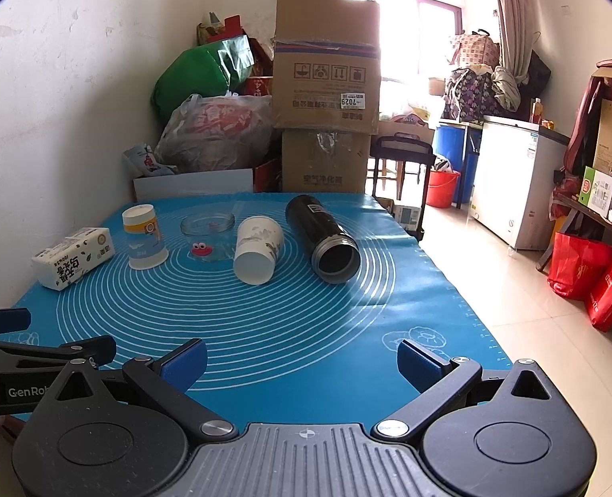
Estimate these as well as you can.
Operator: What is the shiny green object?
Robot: It looks like a full green plastic bag.
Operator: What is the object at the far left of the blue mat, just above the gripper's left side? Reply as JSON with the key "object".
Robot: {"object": "white packet with dark printed characters"}
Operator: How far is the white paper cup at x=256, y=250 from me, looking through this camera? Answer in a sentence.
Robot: From the look of it, the white paper cup at x=256, y=250 is 34.7 centimeters from the camera.
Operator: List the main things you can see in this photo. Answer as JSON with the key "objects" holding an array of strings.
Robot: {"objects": ["black gripper", "blue mat with white rings", "white printed packet", "container with a white lid", "clear round container", "paper cup", "black bottle", "cardboard boxes", "plastic bags", "stool", "red bucket", "white chest-like appliance", "red bags", "curtain"]}
